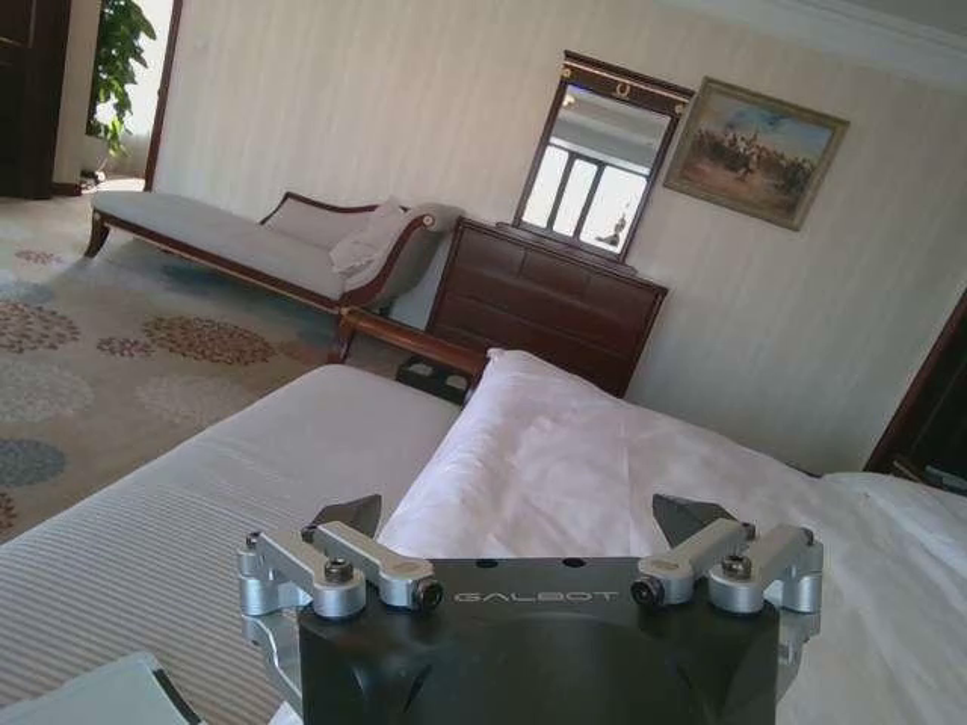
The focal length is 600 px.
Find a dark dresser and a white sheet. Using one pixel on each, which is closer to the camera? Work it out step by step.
Dark dresser: at (522, 290), depth ≈ 318.7 cm
White sheet: at (549, 468), depth ≈ 108.3 cm
Compare the depths: 108.3 < 318.7
Closer: white sheet
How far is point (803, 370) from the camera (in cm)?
350.3
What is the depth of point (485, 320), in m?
3.255
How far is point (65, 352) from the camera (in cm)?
217.7
